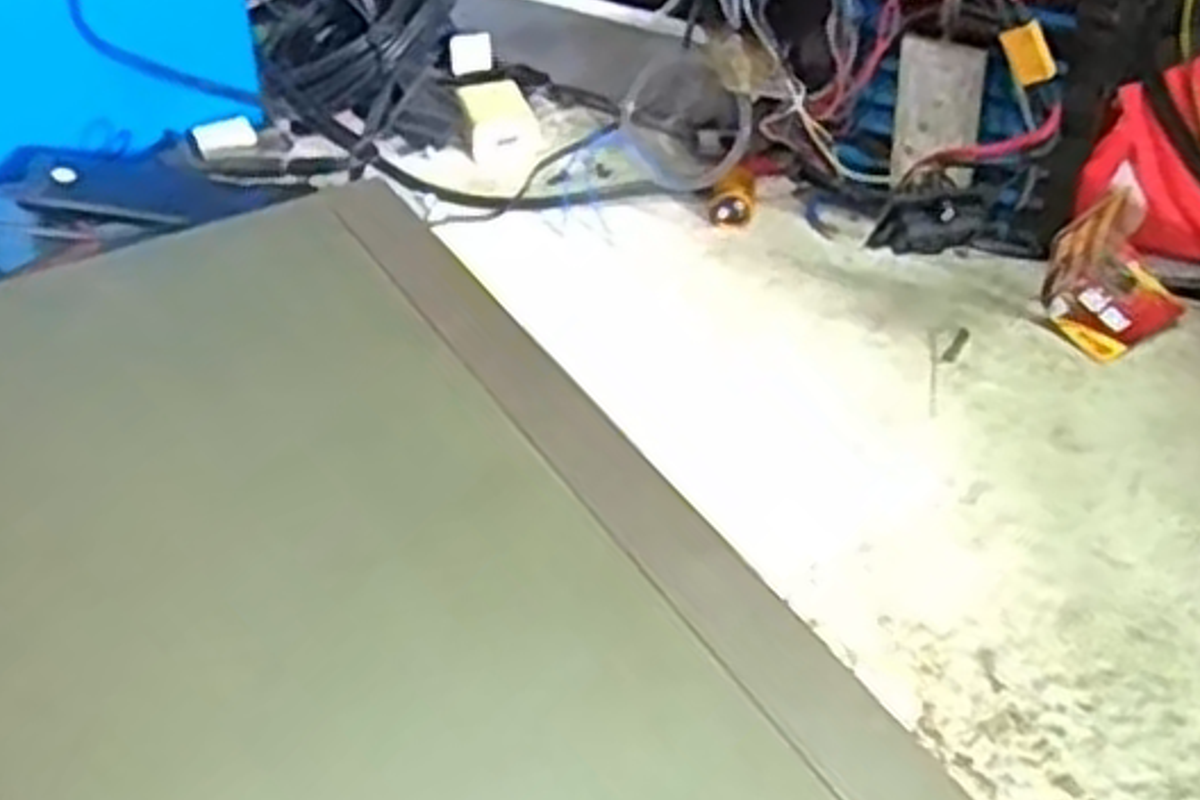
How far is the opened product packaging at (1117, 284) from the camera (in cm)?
61.2
